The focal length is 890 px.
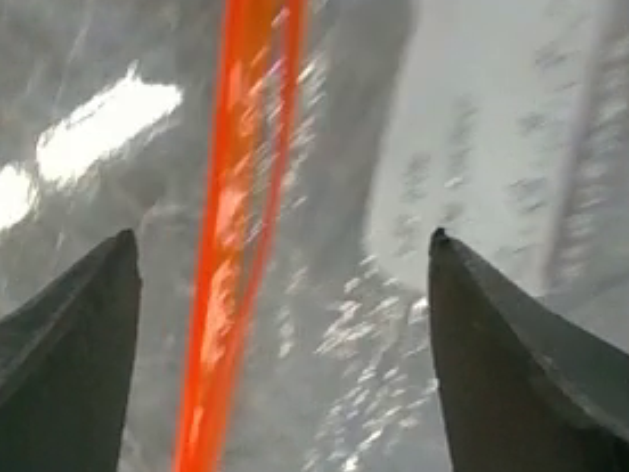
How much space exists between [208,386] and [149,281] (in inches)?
1.52

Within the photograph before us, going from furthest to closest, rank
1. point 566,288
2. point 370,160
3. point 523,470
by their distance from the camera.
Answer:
point 566,288
point 370,160
point 523,470

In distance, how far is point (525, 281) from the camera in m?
0.260

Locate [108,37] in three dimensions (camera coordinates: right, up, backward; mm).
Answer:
(-52, 50, -220)

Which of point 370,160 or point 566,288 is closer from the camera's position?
point 370,160

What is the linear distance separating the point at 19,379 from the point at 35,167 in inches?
6.11

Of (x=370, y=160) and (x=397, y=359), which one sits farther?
(x=397, y=359)

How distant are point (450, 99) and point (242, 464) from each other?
130 millimetres

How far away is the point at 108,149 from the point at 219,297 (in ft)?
0.174

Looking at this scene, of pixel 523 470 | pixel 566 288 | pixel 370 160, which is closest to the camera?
pixel 523 470

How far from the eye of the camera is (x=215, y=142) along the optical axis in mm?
234

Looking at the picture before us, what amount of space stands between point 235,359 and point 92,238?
55mm

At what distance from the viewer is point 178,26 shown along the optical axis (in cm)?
21.9

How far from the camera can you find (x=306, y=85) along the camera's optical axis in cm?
22.9

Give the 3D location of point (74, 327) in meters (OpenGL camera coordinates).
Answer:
(-0.028, -0.011, -0.106)

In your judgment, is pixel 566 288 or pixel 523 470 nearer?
pixel 523 470

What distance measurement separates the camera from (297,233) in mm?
248

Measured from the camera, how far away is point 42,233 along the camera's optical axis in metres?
0.243

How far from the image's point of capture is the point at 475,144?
0.786 feet

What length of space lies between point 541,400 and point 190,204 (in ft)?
0.543

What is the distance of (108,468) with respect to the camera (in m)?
0.127

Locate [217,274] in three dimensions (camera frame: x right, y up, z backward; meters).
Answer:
(-0.027, -0.010, -0.251)

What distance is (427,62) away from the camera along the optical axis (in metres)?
0.228
